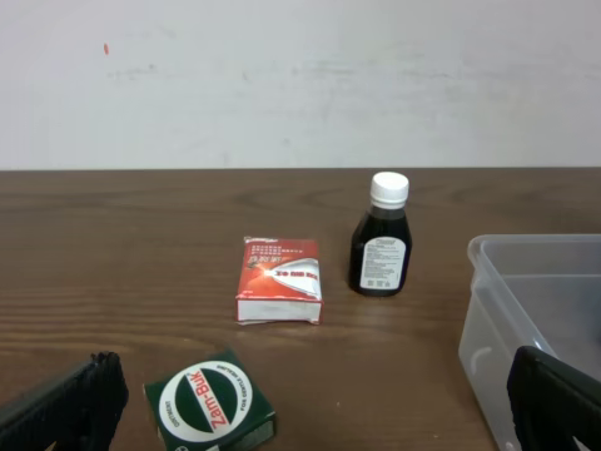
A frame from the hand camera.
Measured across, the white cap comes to 29 mm.
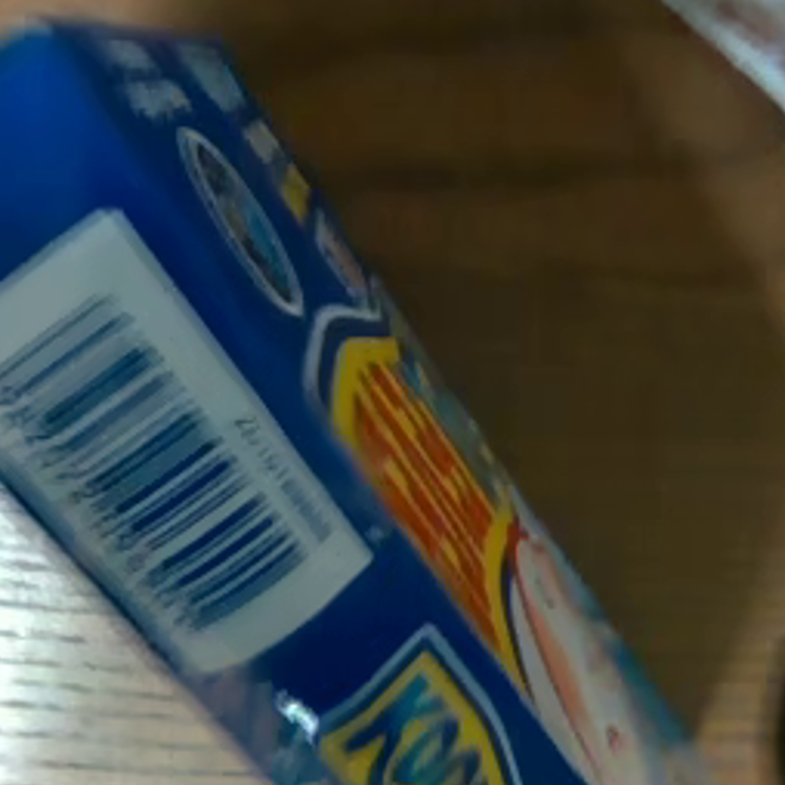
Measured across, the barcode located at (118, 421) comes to 18 mm.
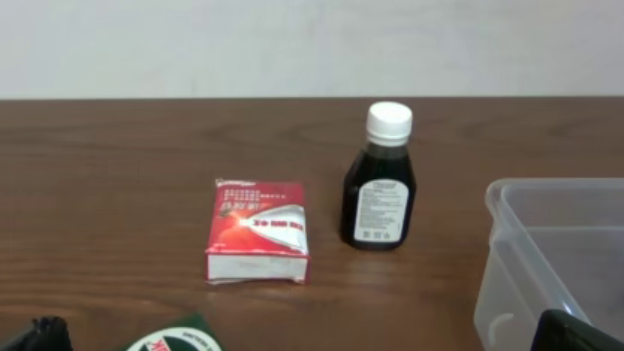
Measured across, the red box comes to 66 mm.
